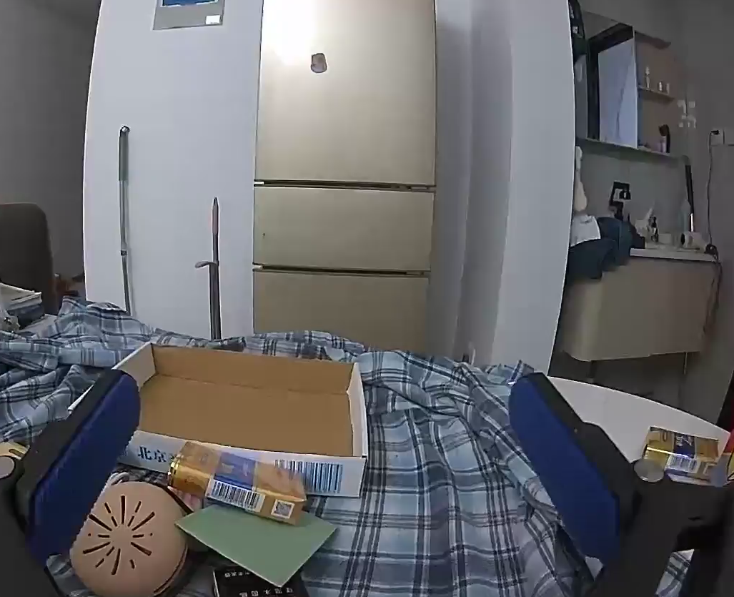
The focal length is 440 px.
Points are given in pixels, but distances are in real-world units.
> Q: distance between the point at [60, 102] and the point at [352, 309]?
317cm.
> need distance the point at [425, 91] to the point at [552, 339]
93cm.
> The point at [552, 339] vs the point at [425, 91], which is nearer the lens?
The point at [425, 91].
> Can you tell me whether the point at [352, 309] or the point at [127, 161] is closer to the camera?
The point at [352, 309].
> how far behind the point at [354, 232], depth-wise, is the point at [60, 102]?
139cm.
